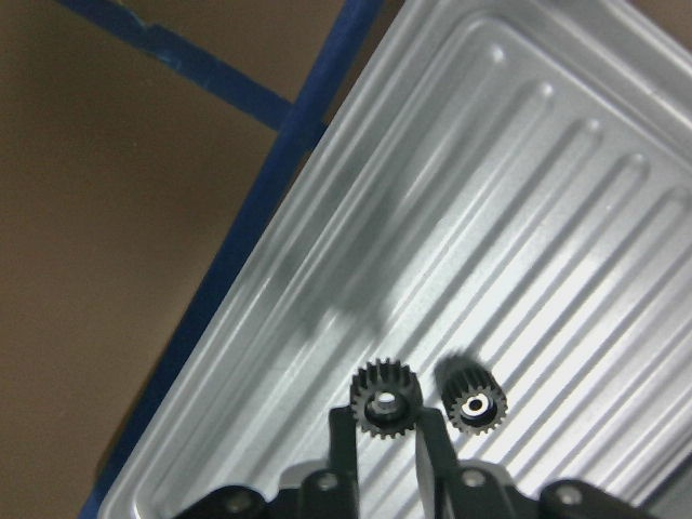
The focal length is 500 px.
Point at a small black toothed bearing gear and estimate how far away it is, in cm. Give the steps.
Pixel: (385, 389)
Opposite edges: (386, 360), (386, 436)
Span in the image = 436 − 360 = 76 px
Physical span ≈ 2.3 cm
Depth = focal length × physical span ÷ span in the image = 500 × 2.3 ÷ 76 = 15.1 cm
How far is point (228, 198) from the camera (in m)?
0.17
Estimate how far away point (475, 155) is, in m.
0.16
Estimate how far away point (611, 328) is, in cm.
17.9
